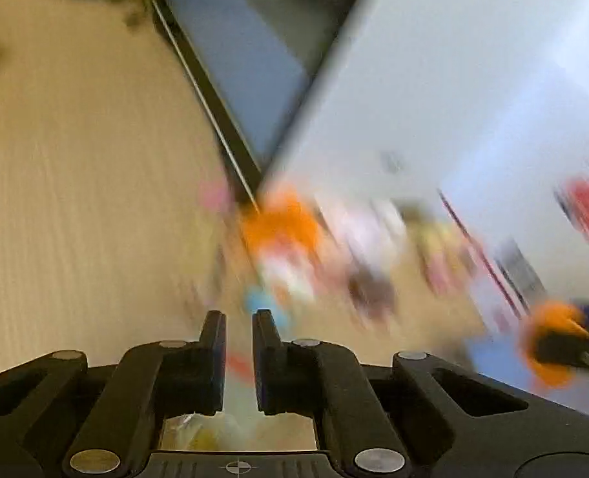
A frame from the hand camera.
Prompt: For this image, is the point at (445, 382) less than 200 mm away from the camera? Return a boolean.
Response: True

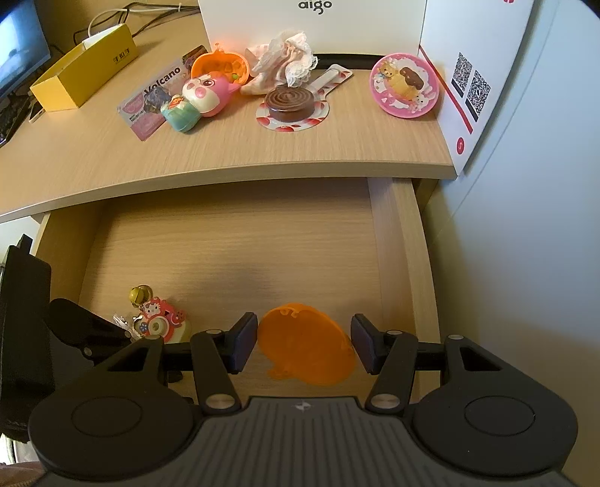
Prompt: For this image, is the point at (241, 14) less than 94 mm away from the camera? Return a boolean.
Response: False

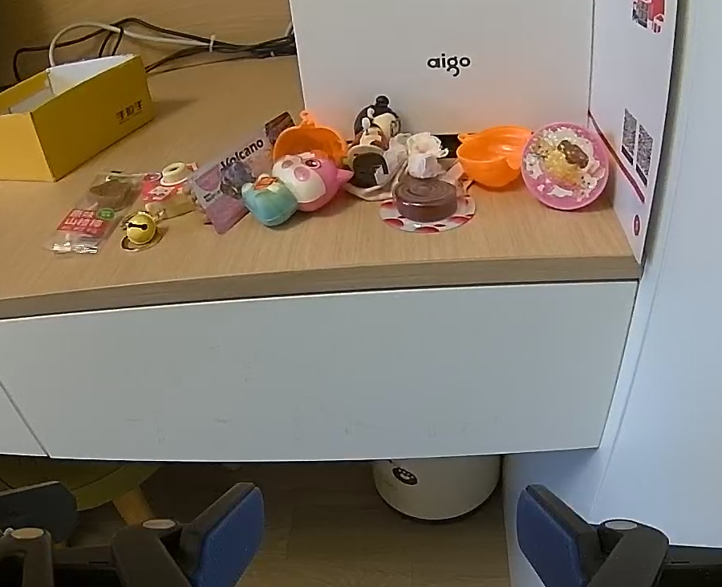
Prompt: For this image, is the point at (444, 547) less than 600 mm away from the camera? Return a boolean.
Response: False

